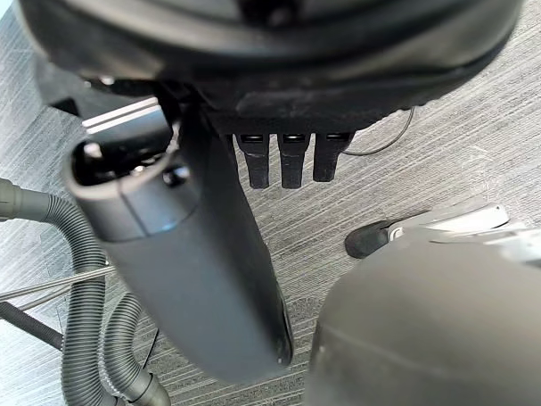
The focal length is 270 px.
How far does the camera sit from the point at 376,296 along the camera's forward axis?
0.283 feet

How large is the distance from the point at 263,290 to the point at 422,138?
63.0cm

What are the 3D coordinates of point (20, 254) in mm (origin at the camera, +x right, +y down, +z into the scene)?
(-1050, 217, 1119)

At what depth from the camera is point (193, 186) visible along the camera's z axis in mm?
48

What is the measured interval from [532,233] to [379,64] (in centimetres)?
17.7

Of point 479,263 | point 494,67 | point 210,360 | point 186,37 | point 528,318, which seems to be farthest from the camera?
point 494,67

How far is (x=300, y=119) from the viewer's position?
3.69 inches

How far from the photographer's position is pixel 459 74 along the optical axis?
58mm

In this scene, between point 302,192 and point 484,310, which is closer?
point 484,310

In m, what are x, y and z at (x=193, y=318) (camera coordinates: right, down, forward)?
(-0.017, 0.025, 0.057)

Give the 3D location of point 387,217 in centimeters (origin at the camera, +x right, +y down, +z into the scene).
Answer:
(25.9, 3.2, 59.5)

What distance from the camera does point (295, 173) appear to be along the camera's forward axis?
165 millimetres

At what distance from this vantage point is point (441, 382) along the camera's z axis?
0.236 feet

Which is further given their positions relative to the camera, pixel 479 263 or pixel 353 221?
pixel 353 221

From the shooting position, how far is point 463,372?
0.073 meters

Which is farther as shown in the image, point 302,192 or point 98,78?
point 302,192

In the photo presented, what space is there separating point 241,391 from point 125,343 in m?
0.424

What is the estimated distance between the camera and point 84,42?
44 mm

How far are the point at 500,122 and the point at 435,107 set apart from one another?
4.86 inches

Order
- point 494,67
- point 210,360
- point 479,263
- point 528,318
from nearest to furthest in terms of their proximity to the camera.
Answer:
point 210,360, point 528,318, point 479,263, point 494,67

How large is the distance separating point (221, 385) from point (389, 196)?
26.20 inches

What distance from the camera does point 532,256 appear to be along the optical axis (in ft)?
0.418
